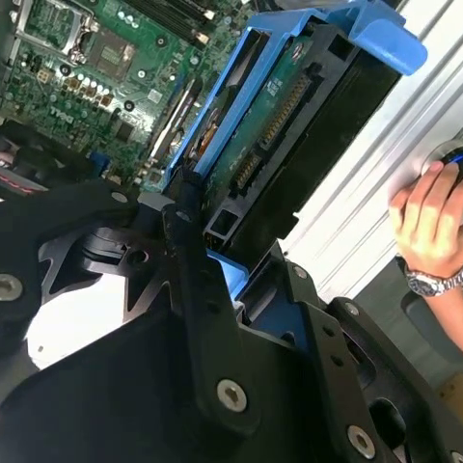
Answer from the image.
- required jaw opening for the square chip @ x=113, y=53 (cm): 4.1
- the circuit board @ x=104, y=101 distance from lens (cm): 41.2
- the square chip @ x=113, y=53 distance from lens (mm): 392
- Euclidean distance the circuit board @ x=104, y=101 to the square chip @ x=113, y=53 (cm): 5.0
